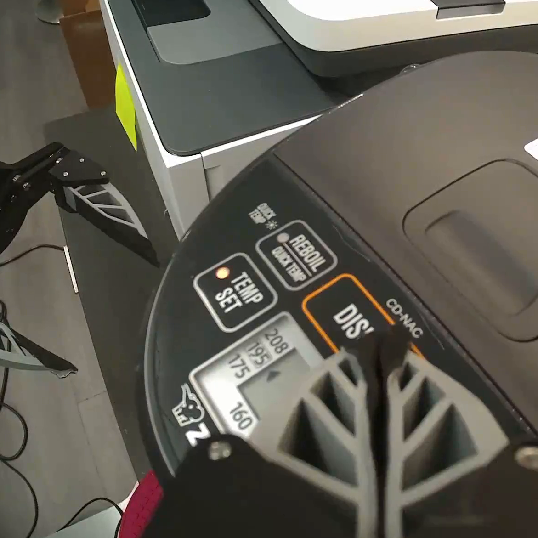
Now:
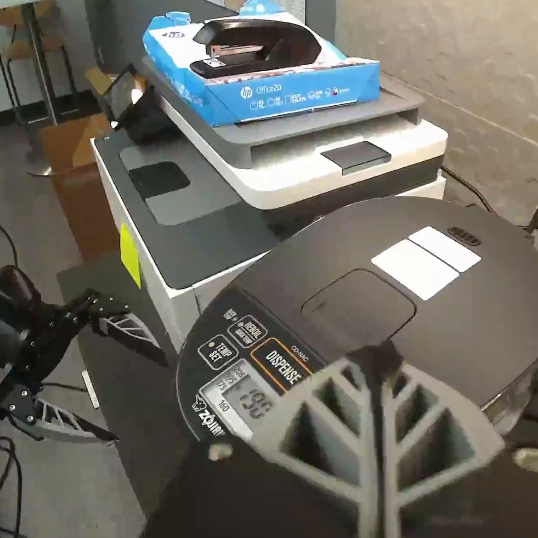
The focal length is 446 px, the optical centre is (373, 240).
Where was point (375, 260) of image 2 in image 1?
[530, 149]
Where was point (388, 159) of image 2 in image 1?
[499, 7]
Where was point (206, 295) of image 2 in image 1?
[223, 169]
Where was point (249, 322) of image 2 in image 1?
[299, 235]
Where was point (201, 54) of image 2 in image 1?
out of view
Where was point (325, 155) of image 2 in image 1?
out of view
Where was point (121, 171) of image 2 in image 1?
out of view
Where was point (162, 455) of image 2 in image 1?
hidden
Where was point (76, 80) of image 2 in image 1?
out of view
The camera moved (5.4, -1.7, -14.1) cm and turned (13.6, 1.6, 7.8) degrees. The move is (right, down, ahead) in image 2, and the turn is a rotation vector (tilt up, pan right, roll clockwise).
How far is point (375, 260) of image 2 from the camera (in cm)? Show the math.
Match in image 1: (530, 149)
Lens distortion: small
Without the rotation = (530, 149) rotated by (-13.6, -1.6, -7.8) degrees = (506, 237)
Shift in x = 506 − 375 = 131 px
Pixels from centre = 506 − 373 = 133 px
Depth = (focal length × move right − pixels from centre × move ahead) ÷ shift = (446 × 5.4 − 133 × (-14.1)) ÷ 131 = (2408.4 − (-1875.3)) ÷ 131 = 4283.7 ÷ 131 = 32.7 cm
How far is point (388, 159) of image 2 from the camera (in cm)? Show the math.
Match in image 1: (499, 7)
Lens distortion: too large to triangulate
Estimated depth ≈ 52.5 cm
